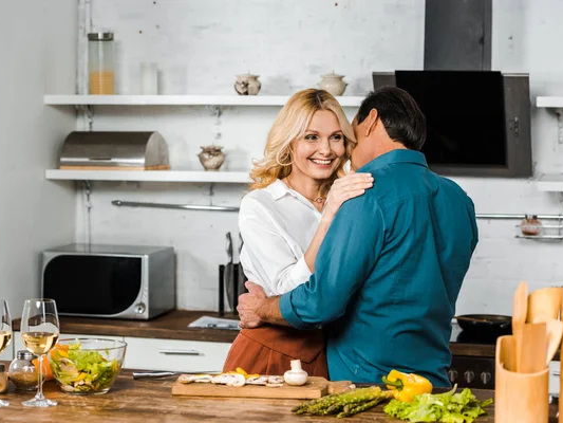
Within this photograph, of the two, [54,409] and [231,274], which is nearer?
[54,409]

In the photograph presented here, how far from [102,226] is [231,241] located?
0.72 metres

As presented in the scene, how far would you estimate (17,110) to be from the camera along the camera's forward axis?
4.07m

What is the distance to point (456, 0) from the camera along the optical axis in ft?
13.2

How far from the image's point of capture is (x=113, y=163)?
4307 mm

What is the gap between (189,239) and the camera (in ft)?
15.2

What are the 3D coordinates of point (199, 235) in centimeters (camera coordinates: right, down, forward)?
(-44, 13, 462)

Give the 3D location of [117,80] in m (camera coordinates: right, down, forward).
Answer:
(-0.87, -0.69, 4.66)

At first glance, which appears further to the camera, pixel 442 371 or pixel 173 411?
pixel 442 371

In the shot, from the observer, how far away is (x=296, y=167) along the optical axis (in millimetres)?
2818

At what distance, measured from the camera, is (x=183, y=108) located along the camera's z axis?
457 cm

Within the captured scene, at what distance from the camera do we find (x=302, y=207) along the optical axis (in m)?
2.80

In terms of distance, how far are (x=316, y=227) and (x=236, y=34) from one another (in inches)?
78.3

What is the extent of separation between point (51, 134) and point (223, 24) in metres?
1.04

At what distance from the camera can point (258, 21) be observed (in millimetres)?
4493

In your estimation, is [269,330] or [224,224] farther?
[224,224]

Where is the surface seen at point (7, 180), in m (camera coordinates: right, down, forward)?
(-1.25, -0.14, 4.00)

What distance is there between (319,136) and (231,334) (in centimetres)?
144

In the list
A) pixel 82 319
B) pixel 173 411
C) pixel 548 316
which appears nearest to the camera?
pixel 548 316

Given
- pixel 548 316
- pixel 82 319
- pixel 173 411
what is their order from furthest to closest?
1. pixel 82 319
2. pixel 173 411
3. pixel 548 316

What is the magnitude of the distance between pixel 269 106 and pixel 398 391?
2.68 metres

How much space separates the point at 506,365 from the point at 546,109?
9.52ft

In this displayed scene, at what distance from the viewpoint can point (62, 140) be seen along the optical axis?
14.9 feet
